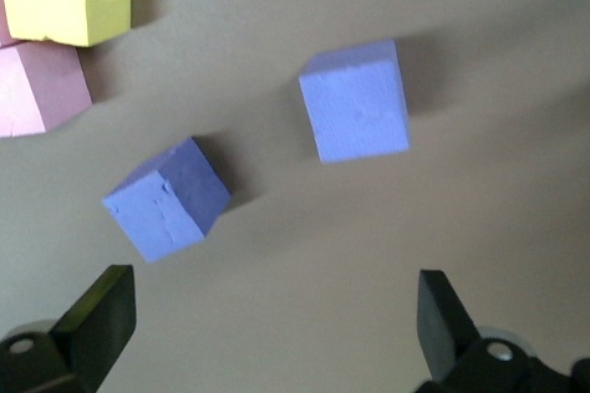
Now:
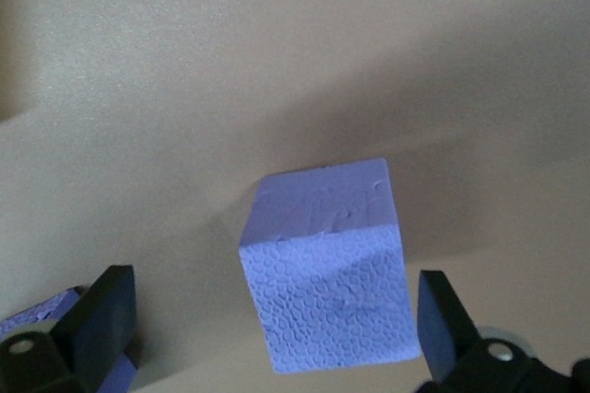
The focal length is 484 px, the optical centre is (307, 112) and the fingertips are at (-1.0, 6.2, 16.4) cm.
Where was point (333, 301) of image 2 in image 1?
[355, 112]
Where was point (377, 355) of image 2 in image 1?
[383, 147]
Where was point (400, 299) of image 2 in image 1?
[396, 109]
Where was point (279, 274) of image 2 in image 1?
[323, 94]
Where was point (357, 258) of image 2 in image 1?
[369, 83]
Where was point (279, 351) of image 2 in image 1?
[323, 145]
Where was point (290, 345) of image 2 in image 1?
[330, 141]
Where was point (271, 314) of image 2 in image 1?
[319, 120]
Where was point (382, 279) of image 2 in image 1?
[384, 96]
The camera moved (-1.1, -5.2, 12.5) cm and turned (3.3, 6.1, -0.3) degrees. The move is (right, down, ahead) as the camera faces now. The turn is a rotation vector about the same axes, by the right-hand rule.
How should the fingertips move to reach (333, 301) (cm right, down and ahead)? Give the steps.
In image 1: (355, 112)
Lens distortion: small
Without the rotation = (355, 112) rotated by (-3.3, -6.1, 0.3) degrees = (303, 140)
Parallax in y = 140 - 301 = -161 px
Pixels from centre = 140 - 112 = 28 px
Depth = (focal length * move down - pixels from centre * move ahead) / parallax = (484 * (-5.2) - 28 * 12.5) / (-161) = (-2516.8 - 350) / (-161) = -2866.8 / (-161) = 17.8 cm
Right of the camera = (x - centre x) * depth / focal length = (333 - 307) * 17.8 / 484 = 1.0 cm
Down from the camera = (y - centre y) * depth / focal length = (301 - 112) * 17.8 / 484 = 7.0 cm
From the fingertips = (right, down, depth) - fingertips = (1.0, 7.0, 17.8) - (-1.0, 6.2, 16.4) = (2.0, 0.8, 1.4) cm
Between the fingers? maybe
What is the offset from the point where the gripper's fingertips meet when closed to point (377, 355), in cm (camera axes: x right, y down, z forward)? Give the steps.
In image 1: (383, 147)
Lens distortion: small
Without the rotation = (383, 147) rotated by (-3.3, -6.1, 0.3) degrees = (331, 175)
Parallax in y = 175 - 355 = -180 px
Pixels from centre = 175 - 112 = 63 px
Depth = (focal length * move down - pixels from centre * move ahead) / parallax = (484 * (-5.2) - 63 * 12.5) / (-180) = (-2516.8 - 787.5) / (-180) = -3304.3 / (-180) = 18.4 cm
Right of the camera = (x - centre x) * depth / focal length = (377 - 307) * 18.4 / 484 = 2.7 cm
Down from the camera = (y - centre y) * depth / focal length = (355 - 112) * 18.4 / 484 = 9.2 cm
From the fingertips = (right, down, depth) - fingertips = (2.7, 9.2, 18.4) - (-1.0, 6.2, 16.4) = (3.7, 3.0, 2.0) cm
Between the fingers? no
